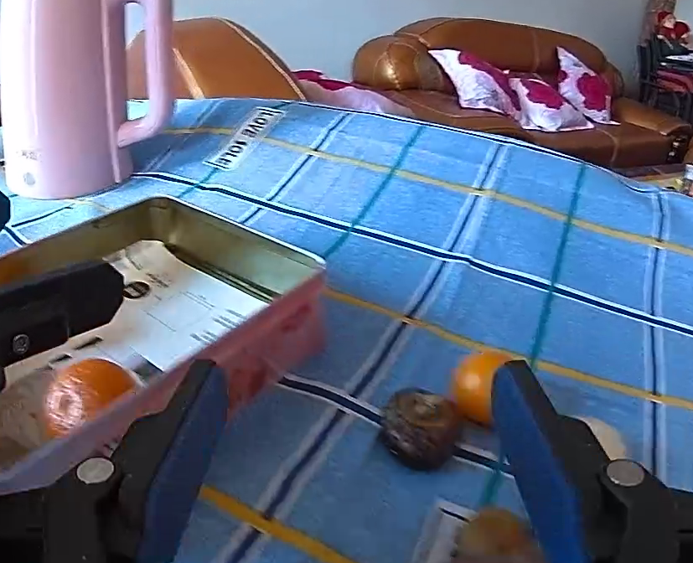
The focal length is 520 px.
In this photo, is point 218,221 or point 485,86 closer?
point 218,221

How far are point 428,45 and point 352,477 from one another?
99.79 inches

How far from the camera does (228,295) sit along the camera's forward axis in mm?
313

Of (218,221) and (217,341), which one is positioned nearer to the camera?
(217,341)

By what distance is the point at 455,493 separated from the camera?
20.3 cm

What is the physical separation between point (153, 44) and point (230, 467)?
352mm

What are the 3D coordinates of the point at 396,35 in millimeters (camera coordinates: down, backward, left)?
(-1273, -2453, -260)

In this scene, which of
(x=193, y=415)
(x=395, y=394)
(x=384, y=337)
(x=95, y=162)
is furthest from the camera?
(x=95, y=162)

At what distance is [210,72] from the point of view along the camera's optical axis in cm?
114.5

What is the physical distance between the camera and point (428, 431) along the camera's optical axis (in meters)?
0.211

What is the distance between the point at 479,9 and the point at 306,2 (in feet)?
3.696

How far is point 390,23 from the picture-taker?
250.8 cm

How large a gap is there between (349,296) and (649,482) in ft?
0.844

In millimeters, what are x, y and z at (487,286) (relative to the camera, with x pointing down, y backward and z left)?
(4, -334, -93)

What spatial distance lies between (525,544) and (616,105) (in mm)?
3436

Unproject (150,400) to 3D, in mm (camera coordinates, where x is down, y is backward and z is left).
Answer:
(46, -182, 74)

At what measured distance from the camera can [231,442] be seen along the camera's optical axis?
0.717 feet

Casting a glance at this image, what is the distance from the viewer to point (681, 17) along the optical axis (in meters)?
3.197

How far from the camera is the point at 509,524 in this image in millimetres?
166

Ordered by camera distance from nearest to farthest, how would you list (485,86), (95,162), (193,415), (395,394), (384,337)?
(193,415) → (395,394) → (384,337) → (95,162) → (485,86)

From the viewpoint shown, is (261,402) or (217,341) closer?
(217,341)

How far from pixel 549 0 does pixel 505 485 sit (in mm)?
3564

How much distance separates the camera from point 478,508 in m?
0.197
